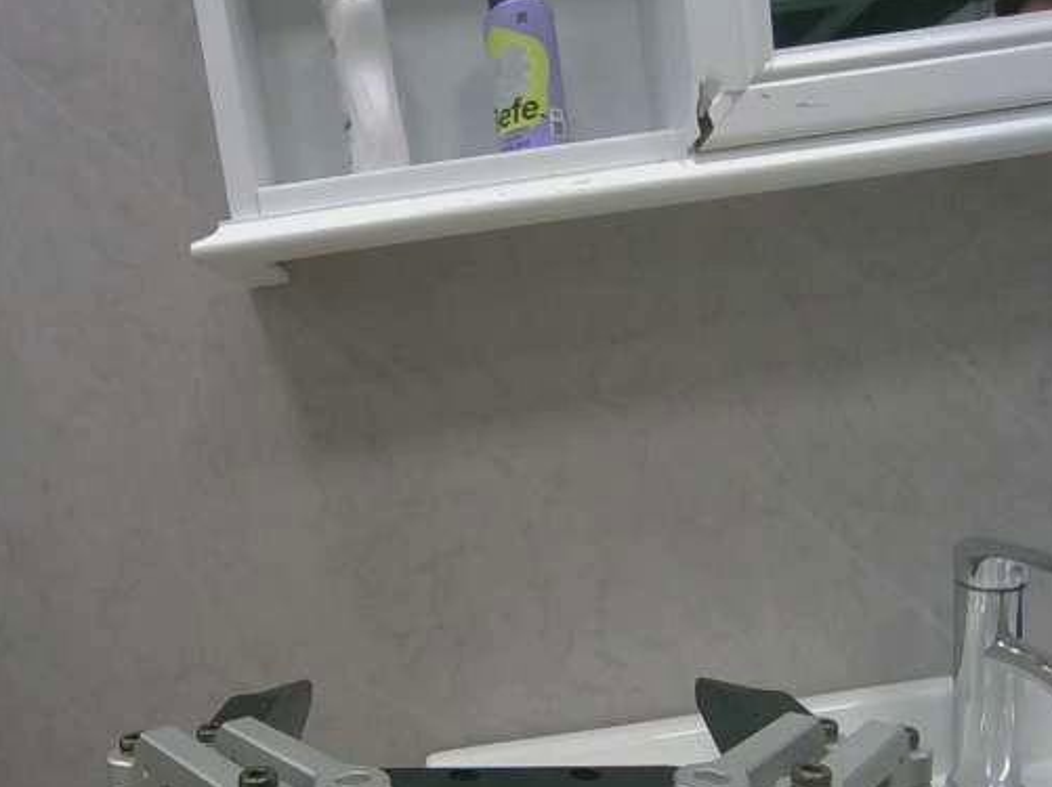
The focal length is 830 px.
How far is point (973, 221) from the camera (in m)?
0.590
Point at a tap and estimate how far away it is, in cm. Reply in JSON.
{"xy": [985, 783], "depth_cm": 57.2}
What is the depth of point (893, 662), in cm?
64.0
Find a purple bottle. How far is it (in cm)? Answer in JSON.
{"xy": [517, 28], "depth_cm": 50.0}
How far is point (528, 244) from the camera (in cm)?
58.9
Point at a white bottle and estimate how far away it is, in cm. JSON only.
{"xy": [379, 91], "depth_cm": 50.7}
